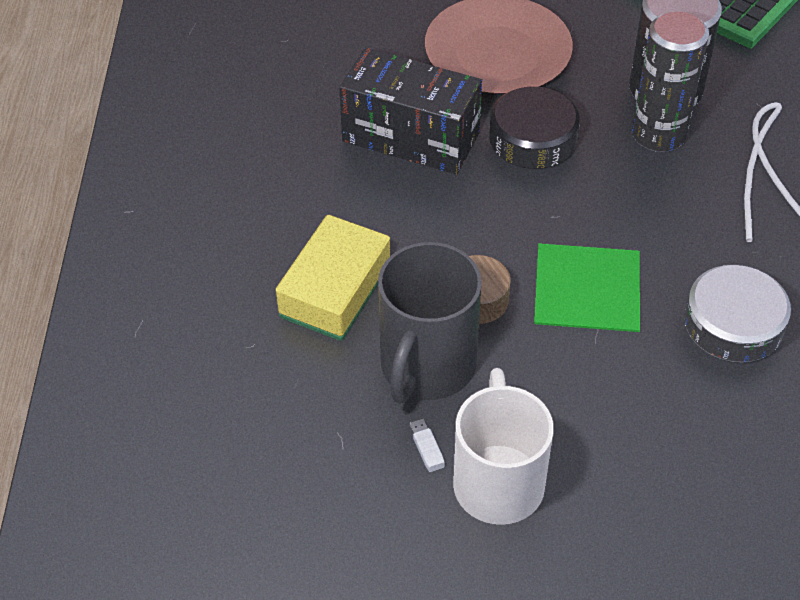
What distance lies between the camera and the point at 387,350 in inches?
43.84

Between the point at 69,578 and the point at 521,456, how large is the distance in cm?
36.4

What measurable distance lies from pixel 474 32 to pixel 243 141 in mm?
277

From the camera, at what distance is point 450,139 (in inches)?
49.79

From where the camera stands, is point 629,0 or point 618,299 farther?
point 629,0

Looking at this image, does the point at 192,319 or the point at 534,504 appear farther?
the point at 192,319

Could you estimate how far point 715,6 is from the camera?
50.42 inches

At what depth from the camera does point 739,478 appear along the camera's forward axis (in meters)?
1.087

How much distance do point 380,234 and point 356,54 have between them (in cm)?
28.7

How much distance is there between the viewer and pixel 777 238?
49.03 inches

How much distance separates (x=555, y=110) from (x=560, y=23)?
150mm

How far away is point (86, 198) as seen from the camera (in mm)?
1282

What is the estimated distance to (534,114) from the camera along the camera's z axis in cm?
129.9

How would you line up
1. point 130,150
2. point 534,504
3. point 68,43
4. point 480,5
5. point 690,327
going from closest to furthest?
point 534,504, point 690,327, point 130,150, point 480,5, point 68,43

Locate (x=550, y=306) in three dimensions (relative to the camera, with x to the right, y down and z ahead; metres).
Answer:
(0.132, 0.006, 1.194)

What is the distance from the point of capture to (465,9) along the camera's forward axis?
1428 mm

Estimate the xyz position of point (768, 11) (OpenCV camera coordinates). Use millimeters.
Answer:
(384, -300, 1422)

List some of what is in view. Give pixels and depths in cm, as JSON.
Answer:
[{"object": "mug", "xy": [501, 439], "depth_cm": 109.5}, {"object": "can", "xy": [737, 313], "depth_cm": 114.7}]
